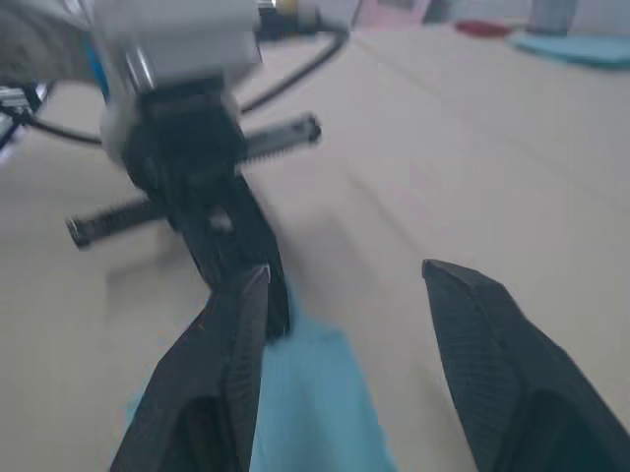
For this image, determine the depth of point (305,406). Measure in cm.
Answer: 12.5 centimetres.
What's the depth of point (225,57) in this frame (cm)?
Answer: 11.4 centimetres.
Is point (252,44) nearer to the camera than point (361,270), or the other way round?
Answer: Point (252,44).
does point (195,338) sit further than 3.6 centimetres away from the lens
(yes/no)
Answer: Yes.
